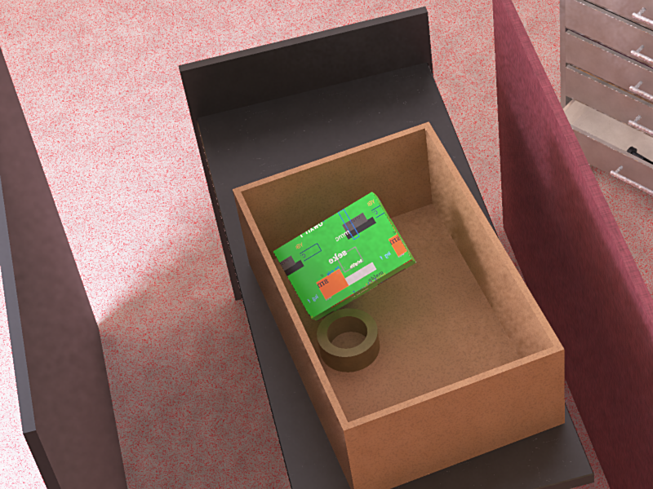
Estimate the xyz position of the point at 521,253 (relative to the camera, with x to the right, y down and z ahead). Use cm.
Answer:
(46.3, 2.2, 398.3)

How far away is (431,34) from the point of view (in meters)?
4.630

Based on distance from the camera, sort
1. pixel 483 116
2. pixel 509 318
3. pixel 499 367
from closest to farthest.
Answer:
pixel 499 367 < pixel 509 318 < pixel 483 116

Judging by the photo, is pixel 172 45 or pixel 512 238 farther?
pixel 172 45

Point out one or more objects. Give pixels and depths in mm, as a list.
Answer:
- box [344,257]: 3106 mm

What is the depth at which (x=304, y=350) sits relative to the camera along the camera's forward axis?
2.939 m

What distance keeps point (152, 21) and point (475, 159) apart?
3.567ft

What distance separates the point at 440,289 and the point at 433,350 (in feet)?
0.475

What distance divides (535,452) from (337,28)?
105.9 cm

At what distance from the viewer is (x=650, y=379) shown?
3.020 metres

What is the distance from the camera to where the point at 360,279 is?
3095mm

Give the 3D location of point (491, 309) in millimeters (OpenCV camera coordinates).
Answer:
(313, 123, 3188)

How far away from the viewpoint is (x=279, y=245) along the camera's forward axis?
10.850ft

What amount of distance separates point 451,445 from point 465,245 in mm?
459

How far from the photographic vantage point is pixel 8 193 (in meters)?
2.877

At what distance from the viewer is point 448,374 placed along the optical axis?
10.174 ft

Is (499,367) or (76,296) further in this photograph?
(76,296)

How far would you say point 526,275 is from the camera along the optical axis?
399.9 cm
